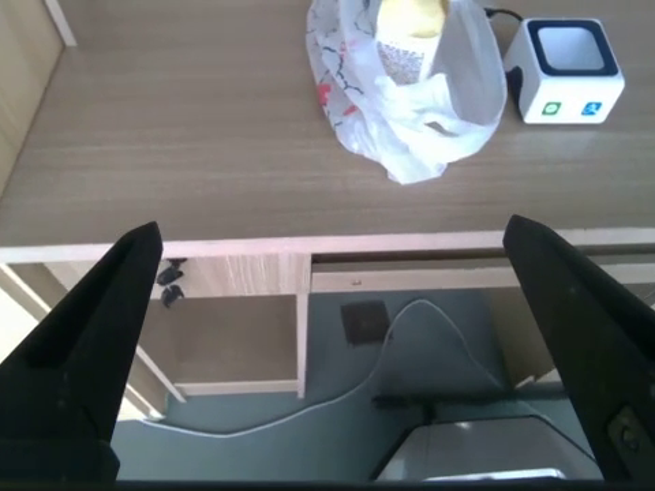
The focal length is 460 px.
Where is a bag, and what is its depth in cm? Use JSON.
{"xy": [418, 124], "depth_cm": 37.3}
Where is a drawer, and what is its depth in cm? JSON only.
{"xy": [272, 273], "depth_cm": 51.0}
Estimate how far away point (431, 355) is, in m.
1.08
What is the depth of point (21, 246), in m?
0.43
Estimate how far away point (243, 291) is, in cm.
54.1
